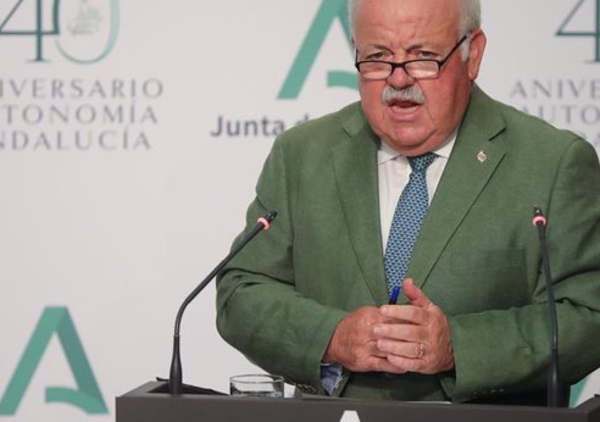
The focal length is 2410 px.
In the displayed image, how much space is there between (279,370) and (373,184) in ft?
1.95

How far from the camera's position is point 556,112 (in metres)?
8.28

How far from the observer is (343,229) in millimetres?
5434

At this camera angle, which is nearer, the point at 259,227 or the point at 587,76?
the point at 259,227

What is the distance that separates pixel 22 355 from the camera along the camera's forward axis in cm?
832

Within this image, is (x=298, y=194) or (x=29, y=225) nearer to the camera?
(x=298, y=194)

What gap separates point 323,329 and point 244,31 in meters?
3.57

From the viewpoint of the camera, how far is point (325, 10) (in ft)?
27.3

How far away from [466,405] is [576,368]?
848 mm

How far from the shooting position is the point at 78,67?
828 cm

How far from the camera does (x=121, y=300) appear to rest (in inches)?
328

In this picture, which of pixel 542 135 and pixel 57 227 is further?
pixel 57 227

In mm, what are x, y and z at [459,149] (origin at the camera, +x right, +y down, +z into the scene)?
(355, -137, 5389)

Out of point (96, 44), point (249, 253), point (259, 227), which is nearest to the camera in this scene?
point (259, 227)

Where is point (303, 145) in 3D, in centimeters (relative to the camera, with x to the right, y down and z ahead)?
(1, -16, 579)

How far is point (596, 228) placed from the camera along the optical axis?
17.0ft

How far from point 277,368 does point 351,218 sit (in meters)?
0.48

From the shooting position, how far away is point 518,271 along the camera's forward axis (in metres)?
5.21

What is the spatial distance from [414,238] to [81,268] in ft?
10.4

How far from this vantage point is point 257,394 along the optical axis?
460 cm

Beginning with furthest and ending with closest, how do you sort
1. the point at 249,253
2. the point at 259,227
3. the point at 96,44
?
the point at 96,44 > the point at 249,253 > the point at 259,227

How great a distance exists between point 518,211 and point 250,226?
638 millimetres

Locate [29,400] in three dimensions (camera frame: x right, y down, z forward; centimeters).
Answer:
(-93, 65, 830)
